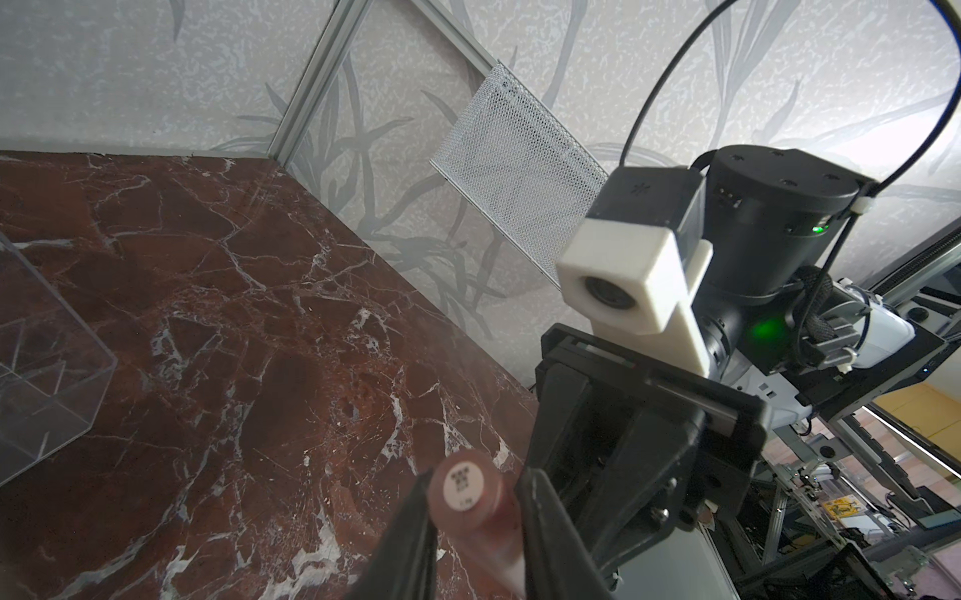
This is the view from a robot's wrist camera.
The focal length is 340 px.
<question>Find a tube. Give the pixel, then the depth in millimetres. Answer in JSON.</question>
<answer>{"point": [464, 480], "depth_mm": 80}</answer>
